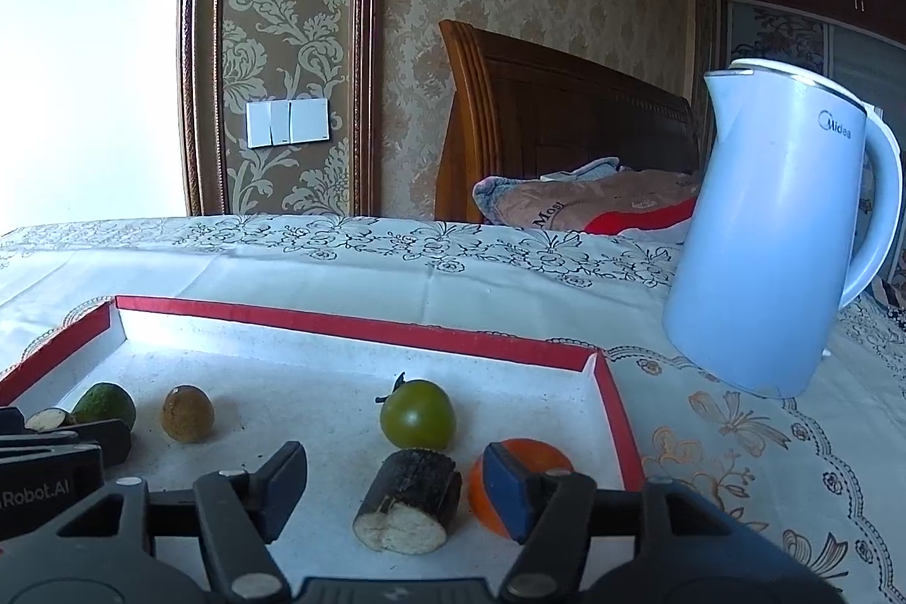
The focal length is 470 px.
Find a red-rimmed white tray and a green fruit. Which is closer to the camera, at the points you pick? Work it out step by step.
Red-rimmed white tray: at (284, 376), depth ~ 26.7 cm
Green fruit: at (417, 413), depth ~ 20.4 cm
Depths: 20.4 < 26.7
Answer: green fruit
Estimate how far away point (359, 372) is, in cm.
26.9
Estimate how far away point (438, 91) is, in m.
1.071
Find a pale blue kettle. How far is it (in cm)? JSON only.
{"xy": [767, 271], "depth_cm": 24.2}
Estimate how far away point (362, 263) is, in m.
0.426
